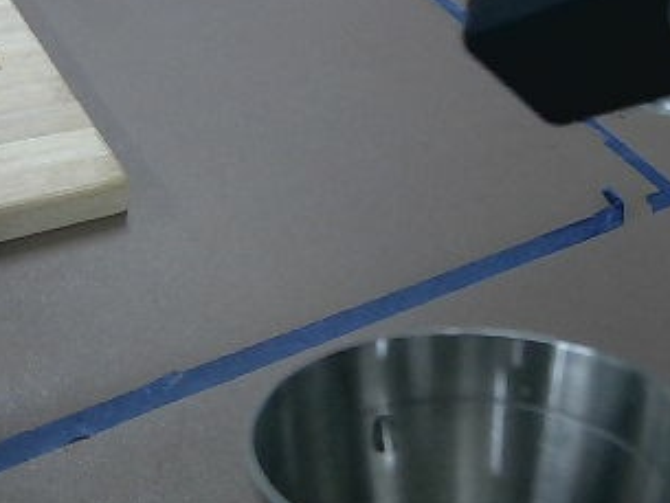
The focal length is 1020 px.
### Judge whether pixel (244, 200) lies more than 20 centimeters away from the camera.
yes

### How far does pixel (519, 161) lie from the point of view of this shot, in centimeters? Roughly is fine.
48

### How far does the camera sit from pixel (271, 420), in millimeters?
145

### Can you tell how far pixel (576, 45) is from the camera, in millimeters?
114

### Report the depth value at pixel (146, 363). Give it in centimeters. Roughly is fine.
35

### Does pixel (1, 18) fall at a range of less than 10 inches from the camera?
no

